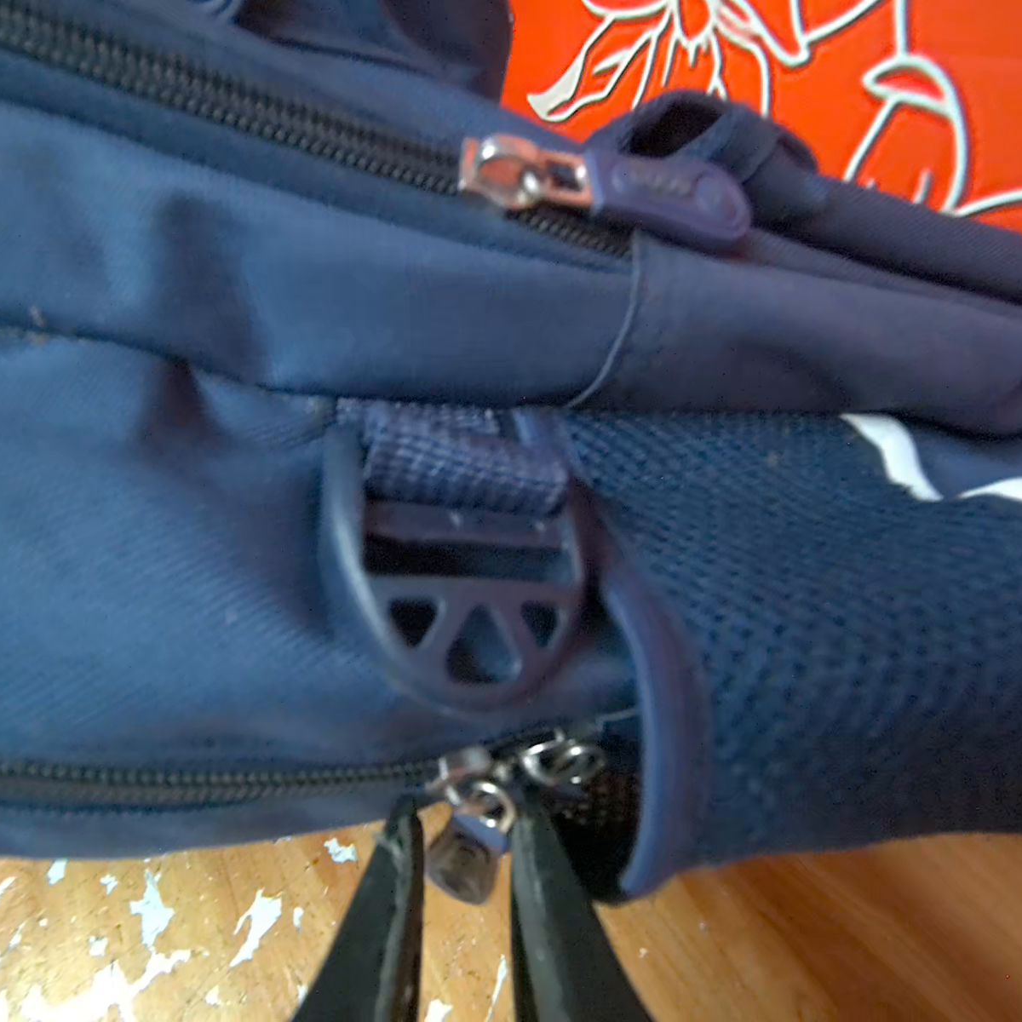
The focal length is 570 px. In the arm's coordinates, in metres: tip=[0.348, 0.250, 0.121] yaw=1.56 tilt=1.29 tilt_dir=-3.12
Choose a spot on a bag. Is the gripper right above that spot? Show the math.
Bag: pixel (249, 477)
Where the gripper would land: (459, 818)
Gap right in the picture ~ -0.020 m
Gap up in the picture ~ 0.021 m
Picture right, in the arm's axes = (cos(yaw), sin(yaw)) = (cos(1.56), sin(1.56)) = (0.011, 1.000)
Picture up, in the arm's axes = (-sin(yaw), cos(yaw)) = (-1.000, 0.011)
Move = gap right * picture right + gap up * picture up = -0.020 * (0.011, 1.000) + 0.021 * (-1.000, 0.011) = (-0.021, -0.020) m
Goal = tip + move = (0.348, 0.250) + (-0.021, -0.020) = (0.327, 0.230) m
Distance to move = sqrt((-0.021)**2 + (-0.020)**2) = 0.029 m
Lined up (within 0.02 m)? 0.029 >= 0.02, so no
